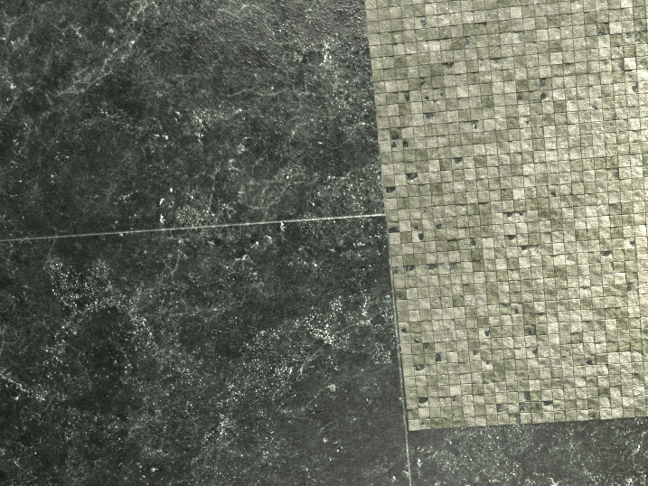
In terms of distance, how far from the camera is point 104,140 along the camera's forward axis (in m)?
1.50

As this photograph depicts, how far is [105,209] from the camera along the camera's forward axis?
4.98ft

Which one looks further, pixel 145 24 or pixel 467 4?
pixel 145 24

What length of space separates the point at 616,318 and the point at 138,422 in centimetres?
91

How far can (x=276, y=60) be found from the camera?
1400mm

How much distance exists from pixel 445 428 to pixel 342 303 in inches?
11.7

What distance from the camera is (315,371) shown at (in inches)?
58.3

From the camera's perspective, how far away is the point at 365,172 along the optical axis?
1395 millimetres

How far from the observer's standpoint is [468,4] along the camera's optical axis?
1.30 m

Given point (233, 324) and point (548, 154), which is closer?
point (548, 154)

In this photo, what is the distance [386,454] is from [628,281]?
547 millimetres

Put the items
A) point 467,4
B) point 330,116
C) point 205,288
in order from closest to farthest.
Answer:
point 467,4 → point 330,116 → point 205,288

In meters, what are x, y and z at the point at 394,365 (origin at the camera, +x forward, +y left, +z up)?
(1.44, -0.13, -0.22)

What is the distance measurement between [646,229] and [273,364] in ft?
2.35

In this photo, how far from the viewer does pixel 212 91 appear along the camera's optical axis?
1.44m

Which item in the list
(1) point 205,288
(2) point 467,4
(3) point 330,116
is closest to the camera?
(2) point 467,4

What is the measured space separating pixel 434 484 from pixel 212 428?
0.43 m

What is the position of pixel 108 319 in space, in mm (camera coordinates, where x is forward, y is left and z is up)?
(1556, 393, -140)

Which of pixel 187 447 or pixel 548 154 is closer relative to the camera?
pixel 548 154

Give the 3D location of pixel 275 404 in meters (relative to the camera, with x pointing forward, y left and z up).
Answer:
(1.51, 0.09, -0.30)

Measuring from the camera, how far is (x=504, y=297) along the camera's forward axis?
1.37 meters

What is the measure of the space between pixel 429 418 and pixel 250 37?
75 cm

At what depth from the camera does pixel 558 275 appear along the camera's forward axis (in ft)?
4.41
